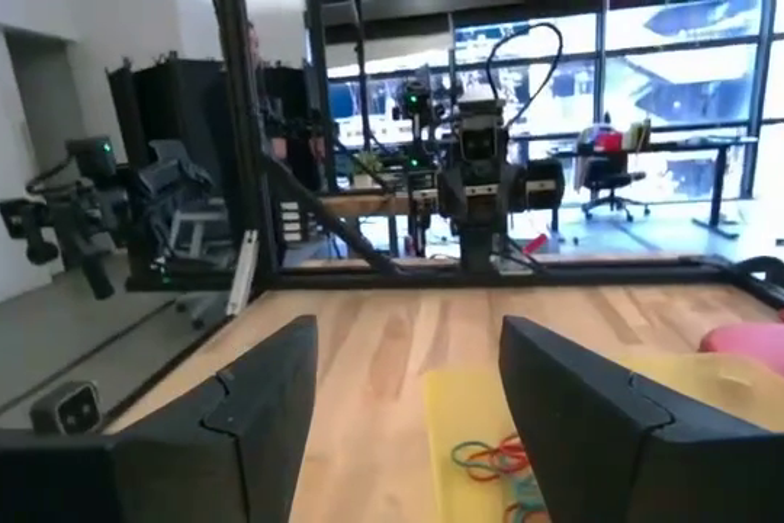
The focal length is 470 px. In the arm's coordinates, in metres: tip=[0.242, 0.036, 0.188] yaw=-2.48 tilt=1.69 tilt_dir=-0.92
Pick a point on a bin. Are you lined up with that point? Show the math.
Bin: at (462, 414)
Spot straight below the gripper: below the image
Gap right in the image ≈ 0.043 m
Gap up in the image ≈ 0.249 m
Image right, in the arm's axes = (cos(yaw), sin(yaw)) = (cos(-2.48), sin(-2.48)) = (-0.789, -0.614)
Image up, in the arm's axes = (-sin(yaw), cos(yaw)) = (0.614, -0.789)
Move = gap right * image right + gap up * image up = 0.043 * (-0.789, -0.614) + 0.249 * (0.614, -0.789) = (0.119, -0.223) m
Target = tip + move = (0.242, 0.036) + (0.119, -0.223) = (0.361, -0.187) m
Length of the move = sqrt(0.119^2 + (-0.223)^2) = 0.253 m
Lined up (within 0.02 m)? 0.253 >= 0.02, so no
